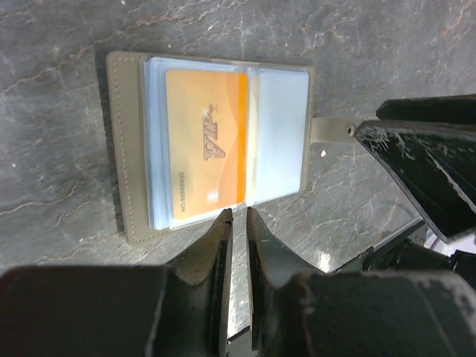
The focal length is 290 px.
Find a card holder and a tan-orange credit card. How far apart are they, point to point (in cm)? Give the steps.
Card holder: at (151, 85), depth ≈ 14.9 cm
Tan-orange credit card: at (205, 100), depth ≈ 16.7 cm
Gap in the image plane ≈ 2.6 cm
Depth gap = 16.7 - 14.9 = 1.8 cm
Straight-line distance = √(gap in the image plane² + depth gap²) = √(2.6² + 1.8²) = 3.2 cm
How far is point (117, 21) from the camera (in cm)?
14.1
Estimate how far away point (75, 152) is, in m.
0.144
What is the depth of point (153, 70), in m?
0.147
